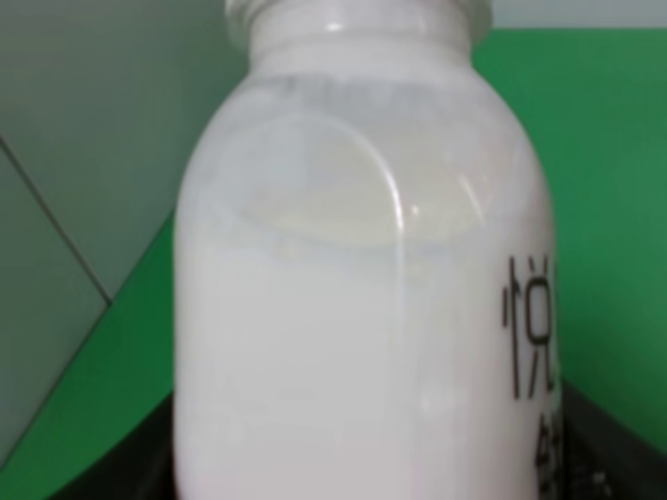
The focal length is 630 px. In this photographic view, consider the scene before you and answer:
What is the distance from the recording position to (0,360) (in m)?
0.378
